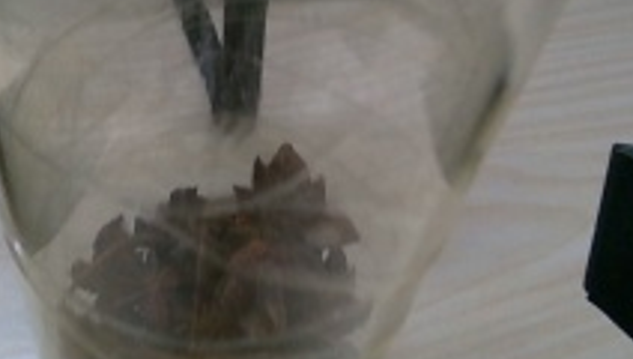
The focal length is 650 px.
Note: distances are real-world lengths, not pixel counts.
<question>How far is the spot at 556,25 to the spot at 440,312? Tell me briefly.</question>
<answer>Roughly 16.4 cm in a straight line.</answer>
<question>Distance of the spot at 431,318 from the lens? Tell me briefly.</question>
<answer>Roughly 18.2 cm from the viewpoint.</answer>
<question>What depth would a depth sensor at the camera report for the spot at 592,10? Tell me briefly.</question>
<answer>Depth: 30.6 cm.</answer>
<question>farther from camera: the spot at 491,169 or the spot at 419,303? Answer in a sentence.</question>
<answer>It's the spot at 491,169.</answer>
<question>The spot at 592,10 from the spot at 431,318, distance? Tell me briefly.</question>
<answer>Around 19.1 cm, point to point.</answer>
<question>How far from the camera would you say the spot at 440,312 is? Answer in a sentence.</question>
<answer>The camera is 18.4 cm from the spot at 440,312.</answer>
<question>Estimate the distance between the camera and the spot at 547,112. Tell me briefly.</question>
<answer>25.0 cm or so.</answer>
<question>What's the depth of the spot at 556,25 in this frame? Answer in a sentence.</question>
<answer>The camera is 29.2 cm from the spot at 556,25.</answer>
